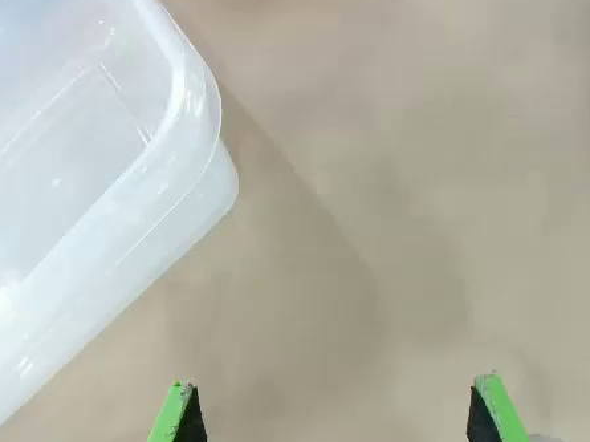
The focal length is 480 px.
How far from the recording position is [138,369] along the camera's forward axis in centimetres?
25.5

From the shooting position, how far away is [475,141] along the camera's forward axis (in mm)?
244

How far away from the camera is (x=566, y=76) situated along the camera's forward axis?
0.789ft

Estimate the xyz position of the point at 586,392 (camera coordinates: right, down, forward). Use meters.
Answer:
(0.151, 0.086, 0.205)

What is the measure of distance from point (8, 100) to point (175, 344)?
0.205 meters

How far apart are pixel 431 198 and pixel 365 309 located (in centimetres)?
6.7

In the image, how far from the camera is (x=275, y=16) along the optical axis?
28.4 centimetres

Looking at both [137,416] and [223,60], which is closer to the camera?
[137,416]

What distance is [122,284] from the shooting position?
21.7 centimetres

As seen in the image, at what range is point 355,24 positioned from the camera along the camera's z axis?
27.2cm

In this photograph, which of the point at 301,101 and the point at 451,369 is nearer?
the point at 451,369

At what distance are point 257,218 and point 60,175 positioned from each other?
5.30 inches

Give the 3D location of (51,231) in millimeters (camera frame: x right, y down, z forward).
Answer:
(-153, 4, 276)

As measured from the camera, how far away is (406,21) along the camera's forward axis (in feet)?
0.873

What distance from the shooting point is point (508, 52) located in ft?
0.821

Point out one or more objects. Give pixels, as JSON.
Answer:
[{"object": "clear plastic bin", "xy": [45, 138]}]

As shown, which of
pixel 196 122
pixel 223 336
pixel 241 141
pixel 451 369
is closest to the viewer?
pixel 196 122

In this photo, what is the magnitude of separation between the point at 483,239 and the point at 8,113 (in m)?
0.314
